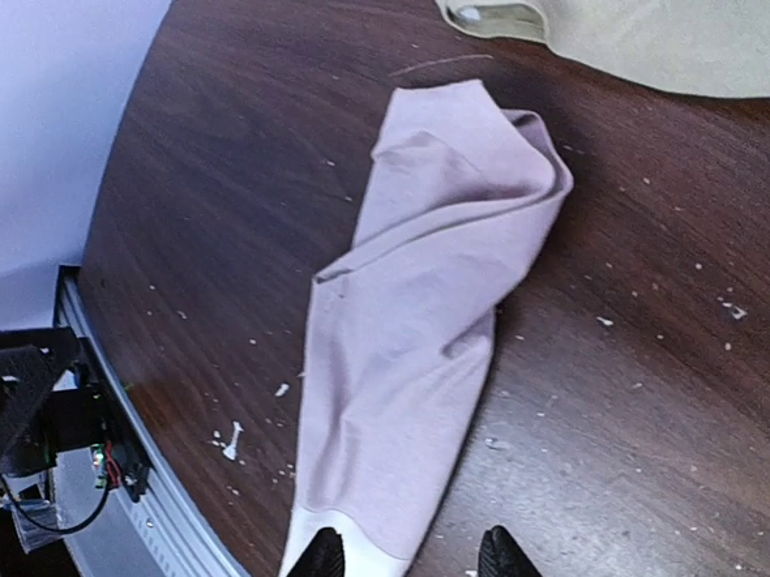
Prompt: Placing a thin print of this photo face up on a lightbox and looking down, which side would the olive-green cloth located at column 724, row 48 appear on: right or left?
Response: right

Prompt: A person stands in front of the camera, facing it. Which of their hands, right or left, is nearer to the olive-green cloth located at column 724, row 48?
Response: left

